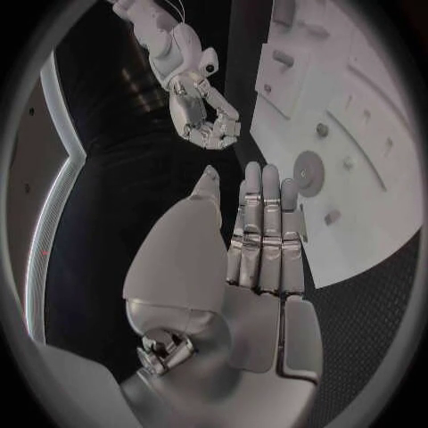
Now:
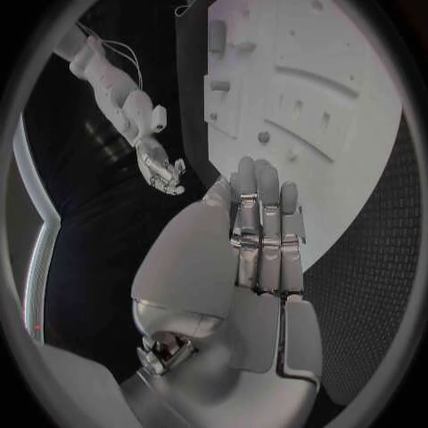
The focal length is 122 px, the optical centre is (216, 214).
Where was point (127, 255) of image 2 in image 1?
[147, 205]
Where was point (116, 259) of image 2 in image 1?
[135, 206]
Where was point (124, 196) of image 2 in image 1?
[152, 147]
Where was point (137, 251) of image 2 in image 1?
[158, 203]
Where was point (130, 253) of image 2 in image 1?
[150, 203]
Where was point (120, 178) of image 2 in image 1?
[151, 129]
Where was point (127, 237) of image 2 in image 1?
[150, 187]
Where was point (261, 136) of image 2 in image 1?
[320, 128]
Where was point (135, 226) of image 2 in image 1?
[160, 179]
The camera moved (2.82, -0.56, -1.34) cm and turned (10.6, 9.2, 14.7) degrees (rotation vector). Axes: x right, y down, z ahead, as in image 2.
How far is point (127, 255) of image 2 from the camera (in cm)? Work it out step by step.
Same point in image 1: (147, 205)
Lens distortion: too large to triangulate
Estimated depth ≈ 72.8 cm
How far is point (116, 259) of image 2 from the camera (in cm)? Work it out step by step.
Same point in image 1: (135, 206)
Lens distortion: too large to triangulate
Estimated depth ≈ 69.9 cm
